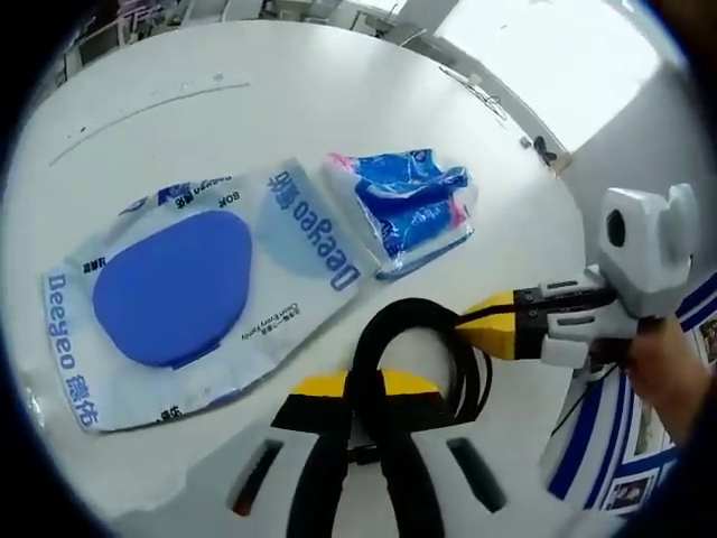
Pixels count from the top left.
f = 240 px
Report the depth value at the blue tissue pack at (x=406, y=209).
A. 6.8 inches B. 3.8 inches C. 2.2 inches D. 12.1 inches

A

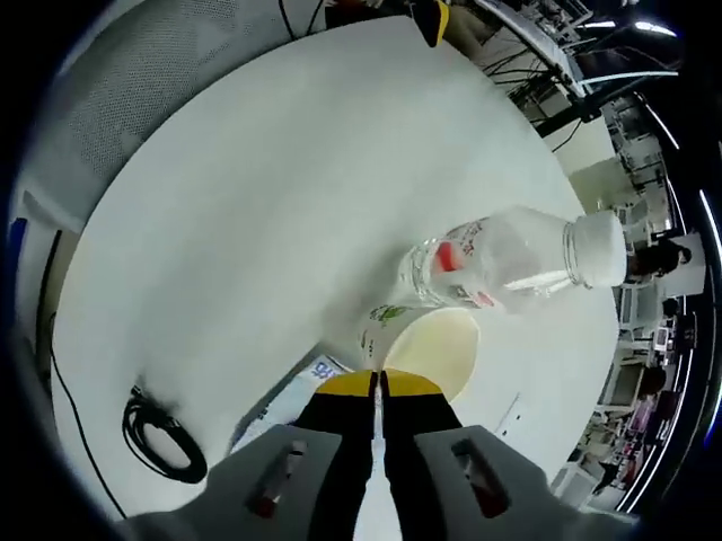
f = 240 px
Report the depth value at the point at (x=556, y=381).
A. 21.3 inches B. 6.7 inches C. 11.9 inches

C

